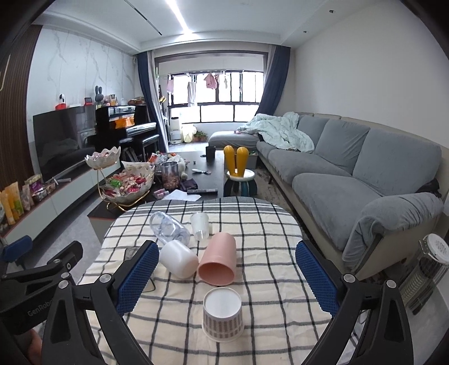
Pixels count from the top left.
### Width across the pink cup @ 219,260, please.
6.6cm.

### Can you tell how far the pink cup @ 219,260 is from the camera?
29.6cm.

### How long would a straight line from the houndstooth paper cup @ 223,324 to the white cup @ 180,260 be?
16.1cm.

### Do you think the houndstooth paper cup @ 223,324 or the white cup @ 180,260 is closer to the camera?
The houndstooth paper cup.

